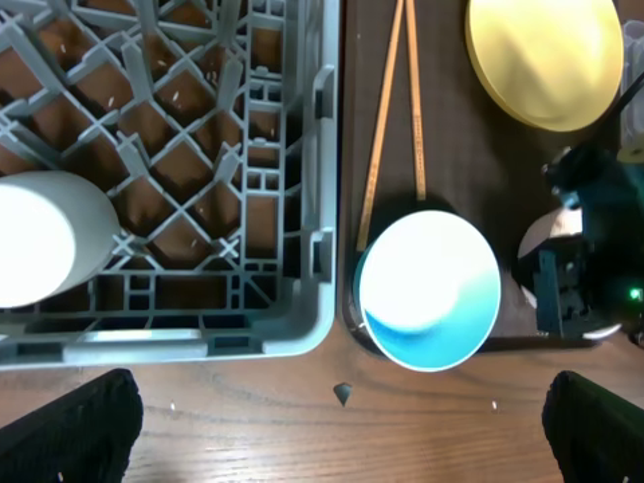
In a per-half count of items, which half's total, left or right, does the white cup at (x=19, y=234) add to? left
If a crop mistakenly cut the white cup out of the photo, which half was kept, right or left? right
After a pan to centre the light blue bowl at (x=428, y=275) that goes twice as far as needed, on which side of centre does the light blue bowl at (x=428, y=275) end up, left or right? left
